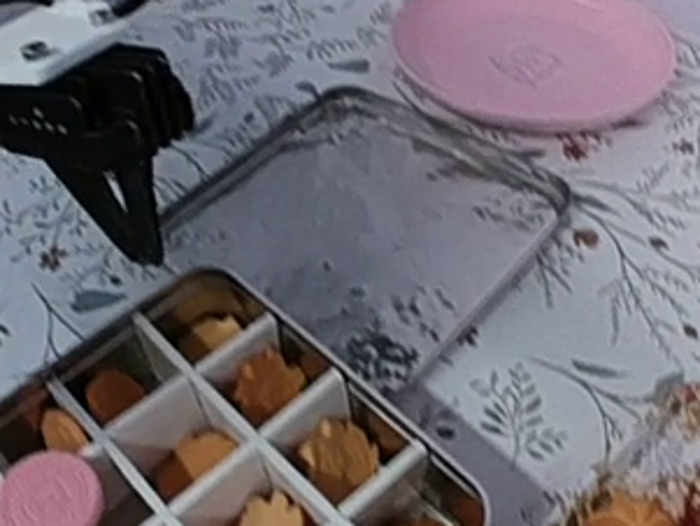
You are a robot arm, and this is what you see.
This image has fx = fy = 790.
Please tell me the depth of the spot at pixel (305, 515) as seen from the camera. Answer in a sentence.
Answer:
The camera is 29.0 cm from the spot at pixel (305, 515).
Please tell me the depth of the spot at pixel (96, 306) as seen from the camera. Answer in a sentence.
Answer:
The camera is 41.7 cm from the spot at pixel (96, 306).
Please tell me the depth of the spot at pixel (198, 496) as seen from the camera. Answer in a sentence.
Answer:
The camera is 28.2 cm from the spot at pixel (198, 496).
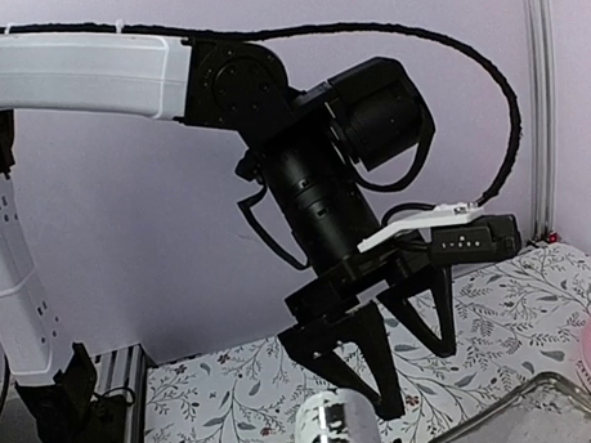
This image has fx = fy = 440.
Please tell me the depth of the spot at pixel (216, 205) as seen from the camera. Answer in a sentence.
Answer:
The camera is 60.1 cm from the spot at pixel (216, 205).
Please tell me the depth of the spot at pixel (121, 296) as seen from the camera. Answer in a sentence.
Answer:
The camera is 61.8 cm from the spot at pixel (121, 296).
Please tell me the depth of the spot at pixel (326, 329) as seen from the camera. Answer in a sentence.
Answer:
The camera is 24.6 cm from the spot at pixel (326, 329).
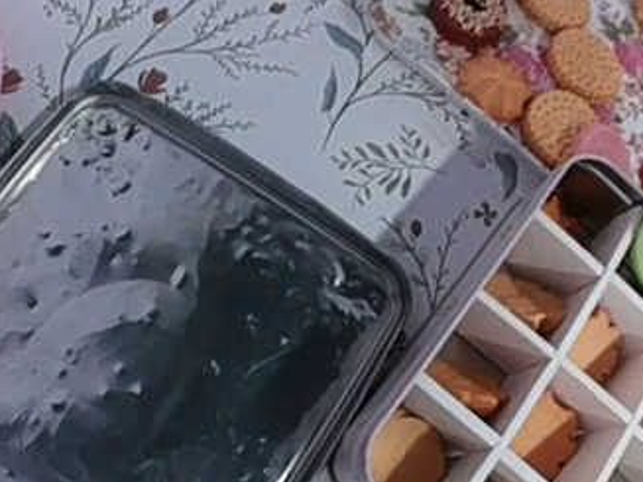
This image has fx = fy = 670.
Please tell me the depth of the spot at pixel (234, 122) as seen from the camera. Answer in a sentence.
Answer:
The camera is 31.7 cm from the spot at pixel (234, 122).
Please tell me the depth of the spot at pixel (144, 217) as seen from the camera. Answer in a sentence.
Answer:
The camera is 28.9 cm from the spot at pixel (144, 217).
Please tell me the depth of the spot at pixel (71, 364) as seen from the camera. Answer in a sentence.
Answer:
The camera is 26.2 cm from the spot at pixel (71, 364).
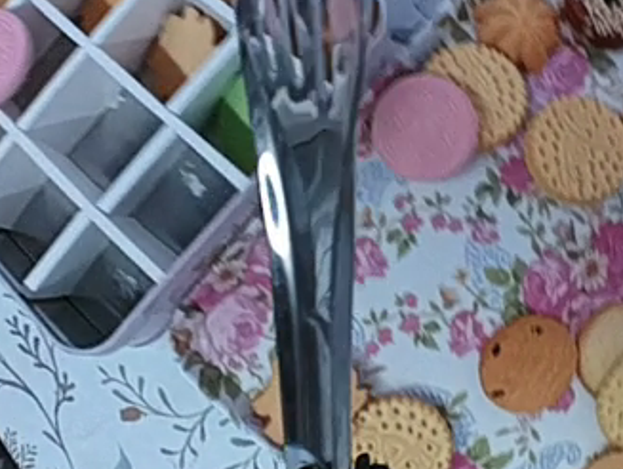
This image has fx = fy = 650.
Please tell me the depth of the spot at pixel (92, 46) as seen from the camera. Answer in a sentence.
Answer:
The camera is 24.1 cm from the spot at pixel (92, 46).
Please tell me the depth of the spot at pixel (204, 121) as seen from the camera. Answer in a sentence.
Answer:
The camera is 25.3 cm from the spot at pixel (204, 121).
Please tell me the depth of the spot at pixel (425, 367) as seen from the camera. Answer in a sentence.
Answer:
The camera is 26.8 cm from the spot at pixel (425, 367).
